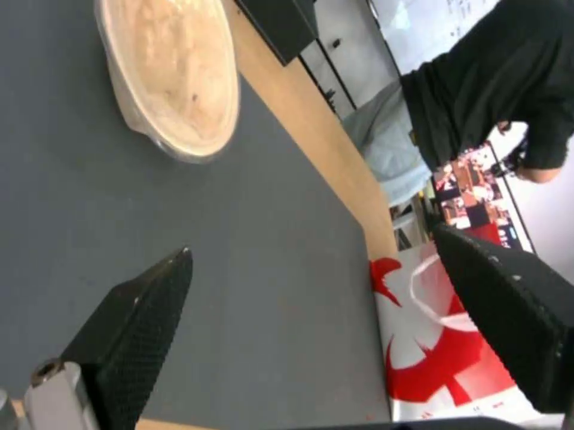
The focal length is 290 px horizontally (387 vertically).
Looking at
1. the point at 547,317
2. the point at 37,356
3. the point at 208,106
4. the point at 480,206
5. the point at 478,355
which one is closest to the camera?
the point at 547,317

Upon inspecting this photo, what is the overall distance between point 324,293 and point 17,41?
43.5 cm

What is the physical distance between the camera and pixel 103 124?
259 millimetres

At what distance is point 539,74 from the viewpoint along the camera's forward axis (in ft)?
3.141

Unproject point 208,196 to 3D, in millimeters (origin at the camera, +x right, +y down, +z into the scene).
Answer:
(-92, -21, 342)

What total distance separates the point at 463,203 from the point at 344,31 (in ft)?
6.050

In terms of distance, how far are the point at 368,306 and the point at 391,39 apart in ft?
8.485

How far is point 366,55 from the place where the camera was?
114.67 inches

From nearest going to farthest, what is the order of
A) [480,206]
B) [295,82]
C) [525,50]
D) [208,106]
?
[208,106] < [295,82] < [525,50] < [480,206]

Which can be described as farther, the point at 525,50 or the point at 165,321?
the point at 525,50

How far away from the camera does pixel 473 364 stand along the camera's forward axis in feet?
1.630

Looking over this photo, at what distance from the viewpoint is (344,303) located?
55.4 centimetres

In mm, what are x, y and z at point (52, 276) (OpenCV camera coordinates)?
(-160, 29, 198)

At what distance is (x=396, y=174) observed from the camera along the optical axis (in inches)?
48.63

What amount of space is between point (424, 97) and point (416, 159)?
0.181 meters

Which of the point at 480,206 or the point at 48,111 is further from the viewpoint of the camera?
the point at 480,206

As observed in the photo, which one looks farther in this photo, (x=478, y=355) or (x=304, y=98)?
(x=304, y=98)

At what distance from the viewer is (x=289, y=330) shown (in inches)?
15.55

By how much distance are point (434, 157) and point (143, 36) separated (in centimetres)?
113.7

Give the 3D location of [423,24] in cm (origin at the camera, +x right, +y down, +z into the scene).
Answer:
(120.4, -129.7, 256.4)

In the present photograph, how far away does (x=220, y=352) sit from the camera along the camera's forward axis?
0.293m

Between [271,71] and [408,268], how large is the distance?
1.421ft

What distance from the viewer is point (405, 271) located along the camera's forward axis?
2.145 ft
